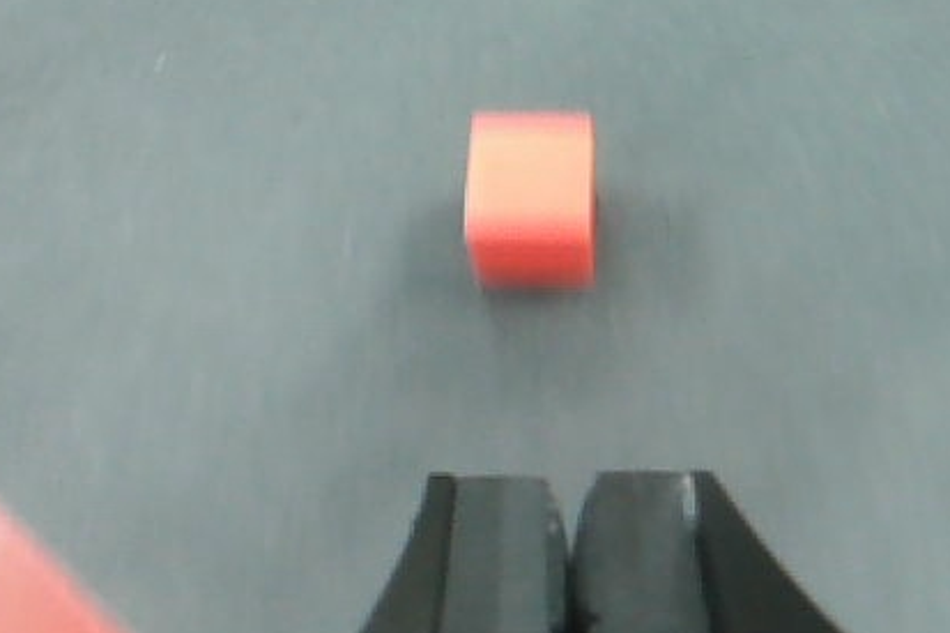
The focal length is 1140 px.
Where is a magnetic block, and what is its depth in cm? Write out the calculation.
Pixel: (530, 159)
Edges: (465, 200), (594, 200)
Apparent size = 594 - 465 = 129 px
Physical size ~ 3.5 cm
Depth = focal length * physical size / apparent size = 1140 * 3.5 / 129 = 30.9 cm
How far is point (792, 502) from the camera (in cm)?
30.2
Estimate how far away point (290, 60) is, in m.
0.381
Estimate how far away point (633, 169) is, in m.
0.353
